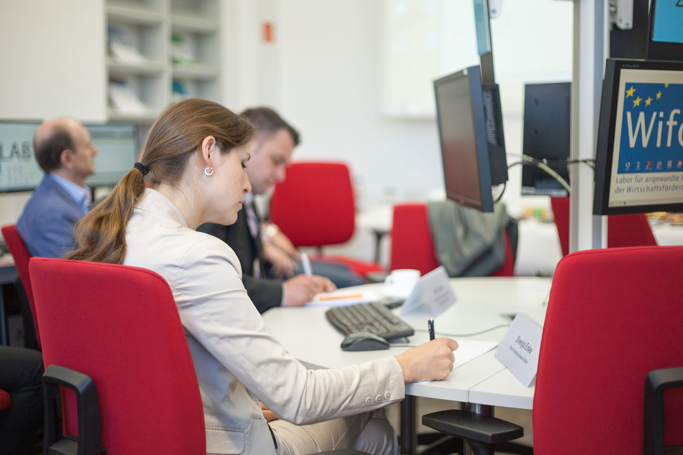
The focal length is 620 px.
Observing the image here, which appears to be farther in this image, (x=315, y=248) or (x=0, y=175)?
(x=315, y=248)

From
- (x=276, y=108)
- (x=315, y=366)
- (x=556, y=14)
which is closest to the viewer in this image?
(x=315, y=366)

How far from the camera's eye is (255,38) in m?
4.95

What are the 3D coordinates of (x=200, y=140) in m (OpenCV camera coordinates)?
(-0.26, -0.16, 1.17)

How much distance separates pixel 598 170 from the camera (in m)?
1.38

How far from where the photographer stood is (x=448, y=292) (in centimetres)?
186

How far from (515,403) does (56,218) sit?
70.8 inches

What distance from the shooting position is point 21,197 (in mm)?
3234

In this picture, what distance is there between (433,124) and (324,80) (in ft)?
3.16

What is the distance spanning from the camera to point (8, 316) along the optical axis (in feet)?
8.14

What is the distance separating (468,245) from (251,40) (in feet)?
10.3

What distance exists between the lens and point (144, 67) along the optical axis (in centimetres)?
428

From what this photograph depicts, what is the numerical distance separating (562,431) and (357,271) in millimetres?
2342

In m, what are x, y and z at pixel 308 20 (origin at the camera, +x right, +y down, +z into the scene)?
(-0.26, -1.67, 5.04)

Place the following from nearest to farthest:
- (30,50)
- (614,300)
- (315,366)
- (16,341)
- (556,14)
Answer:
(614,300)
(315,366)
(16,341)
(30,50)
(556,14)

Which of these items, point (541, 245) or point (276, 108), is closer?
point (541, 245)

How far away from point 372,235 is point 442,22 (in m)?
1.59

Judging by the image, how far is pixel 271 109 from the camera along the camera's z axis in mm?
2535

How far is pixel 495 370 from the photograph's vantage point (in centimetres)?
131

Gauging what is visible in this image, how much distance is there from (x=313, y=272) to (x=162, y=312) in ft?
6.84

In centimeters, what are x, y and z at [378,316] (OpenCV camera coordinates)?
(10, 23, 164)

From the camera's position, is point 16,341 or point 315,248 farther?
point 315,248

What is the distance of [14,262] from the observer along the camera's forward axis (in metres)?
2.21
